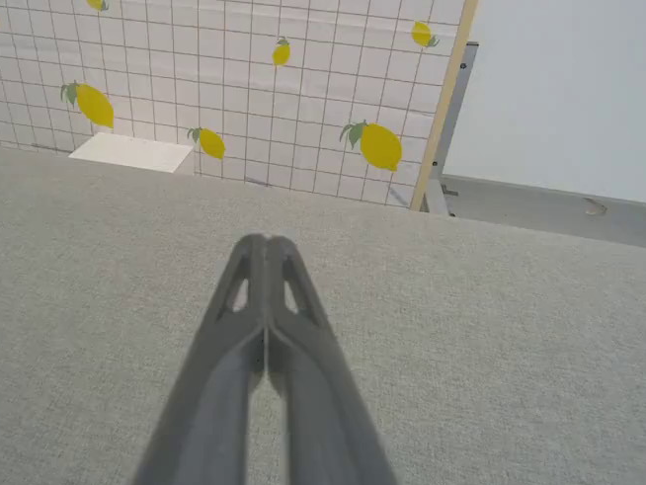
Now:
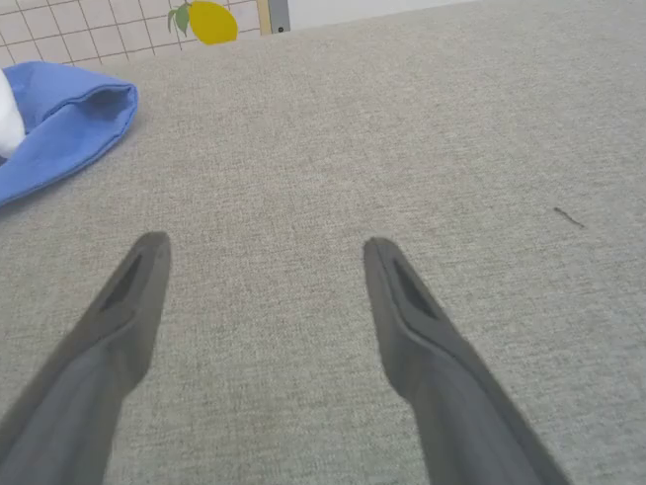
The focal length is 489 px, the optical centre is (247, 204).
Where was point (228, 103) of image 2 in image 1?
[444, 304]
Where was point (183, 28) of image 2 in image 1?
[352, 141]
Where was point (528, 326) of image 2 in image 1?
out of view
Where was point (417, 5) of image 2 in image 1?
[576, 185]
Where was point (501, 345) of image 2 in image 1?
out of view
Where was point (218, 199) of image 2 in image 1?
[441, 412]
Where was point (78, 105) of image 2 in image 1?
moved
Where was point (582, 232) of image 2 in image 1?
out of view
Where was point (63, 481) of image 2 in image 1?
on the gripper
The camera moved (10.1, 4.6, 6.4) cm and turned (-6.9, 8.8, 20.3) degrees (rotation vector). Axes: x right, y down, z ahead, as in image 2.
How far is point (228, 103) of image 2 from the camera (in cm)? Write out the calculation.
In image 1: (444, 304)
Lens distortion: small
With the camera's turn undone = (444, 304) rotated by (6.9, -8.8, -20.3) degrees = (372, 184)
Disparity in x = 372 - 228 = 144 px
Pixels from centre = 372 - 247 = 125 px
Depth = (focal length * move right - pixels from centre * move ahead) / disparity = (489 * 10.1 - 125 * 6.4) / 144 = (4938.9 - 800) / 144 = 4138.9 / 144 = 28.7 cm
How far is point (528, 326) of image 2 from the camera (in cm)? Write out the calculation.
In image 1: out of view, so can't triangulate
Depth by eye ≈ 15.4 cm
